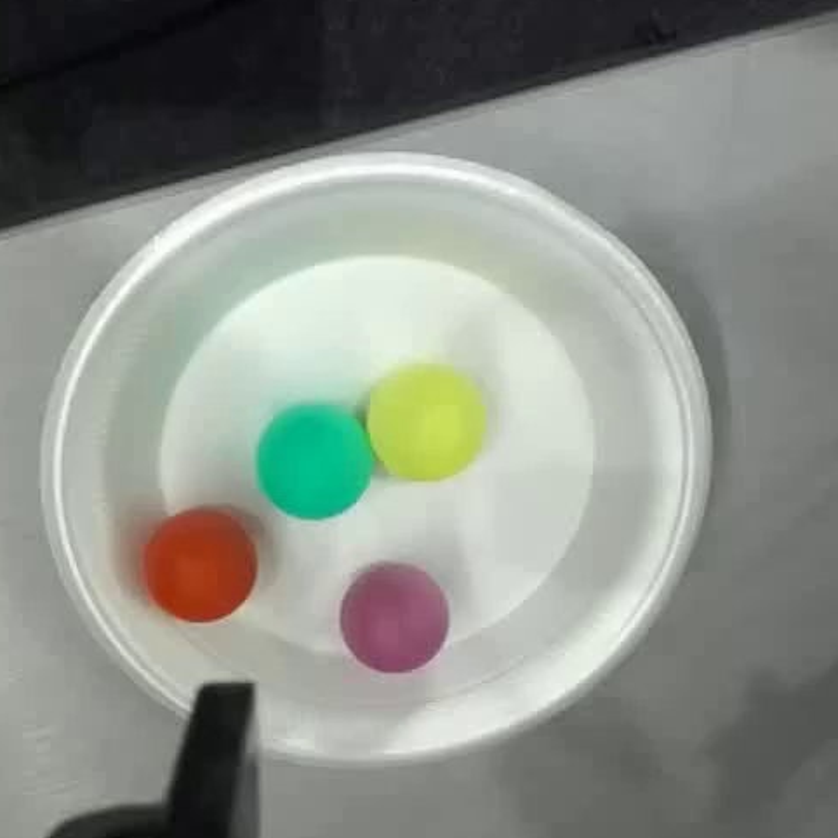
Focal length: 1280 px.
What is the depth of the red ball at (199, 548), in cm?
44.2
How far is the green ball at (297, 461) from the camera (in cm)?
43.0
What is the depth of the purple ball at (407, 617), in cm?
46.2
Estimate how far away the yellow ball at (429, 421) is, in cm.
42.3
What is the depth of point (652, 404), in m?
0.430
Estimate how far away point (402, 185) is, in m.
0.382
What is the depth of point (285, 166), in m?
0.381
